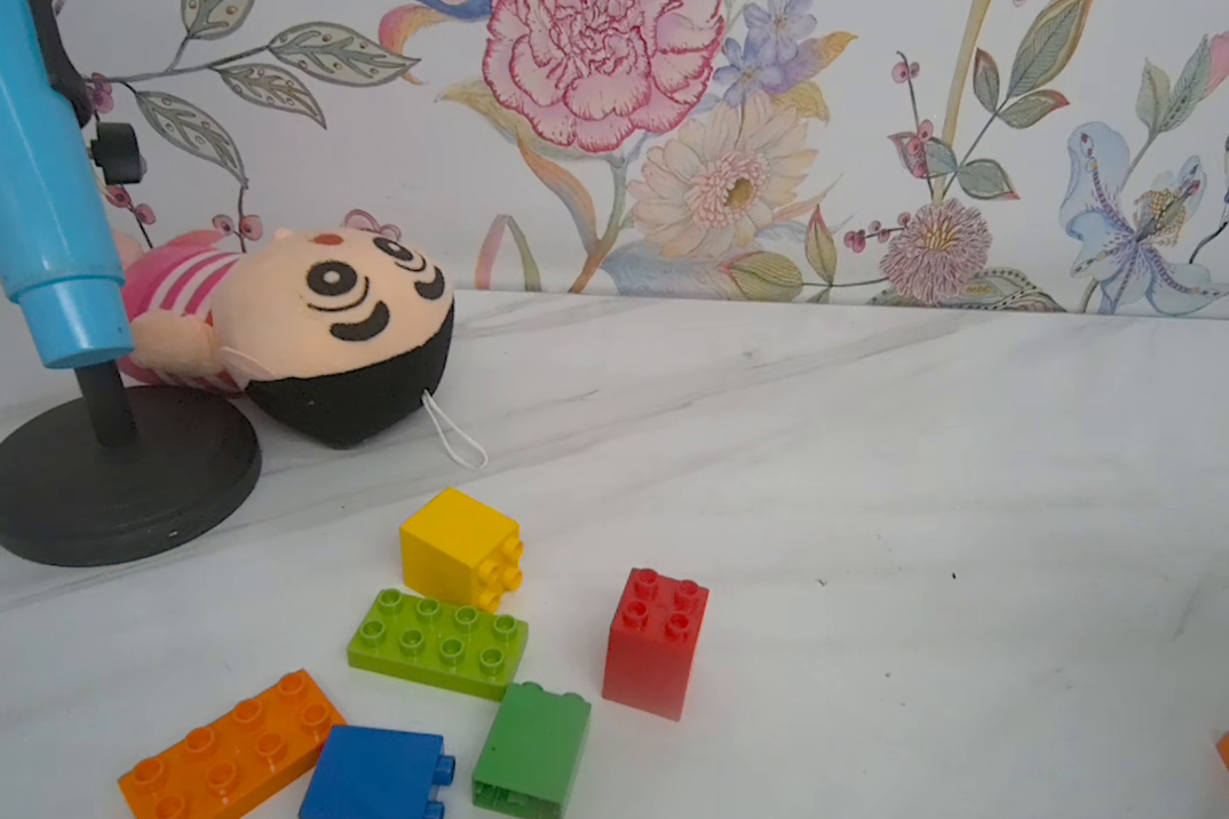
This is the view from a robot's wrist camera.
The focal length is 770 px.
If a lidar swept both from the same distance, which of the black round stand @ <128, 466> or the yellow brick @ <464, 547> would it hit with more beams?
the black round stand

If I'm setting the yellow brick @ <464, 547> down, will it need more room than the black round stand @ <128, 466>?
no

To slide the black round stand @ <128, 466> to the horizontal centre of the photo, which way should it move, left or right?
right

